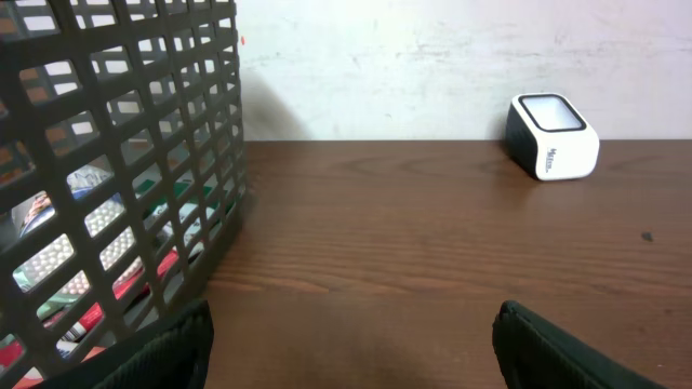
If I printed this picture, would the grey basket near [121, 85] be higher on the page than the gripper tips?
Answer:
Yep.
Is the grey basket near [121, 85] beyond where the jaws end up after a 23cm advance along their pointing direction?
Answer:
Nope
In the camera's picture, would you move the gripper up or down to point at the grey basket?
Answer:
Should be up.
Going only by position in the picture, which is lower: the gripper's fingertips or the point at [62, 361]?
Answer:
In the picture, the point at [62, 361] appears lower than the gripper's fingertips.
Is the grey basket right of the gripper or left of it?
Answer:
Left, no doubt.
